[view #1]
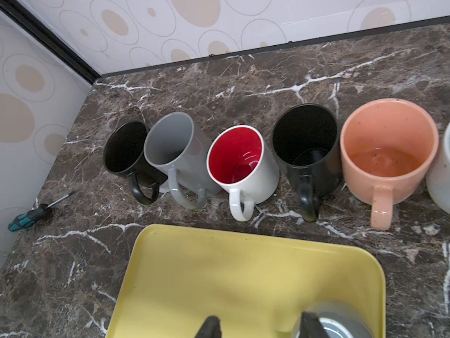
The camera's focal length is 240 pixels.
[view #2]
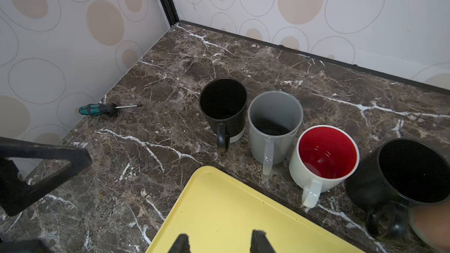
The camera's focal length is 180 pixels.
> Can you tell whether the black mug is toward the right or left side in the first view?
right
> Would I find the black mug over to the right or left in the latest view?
right
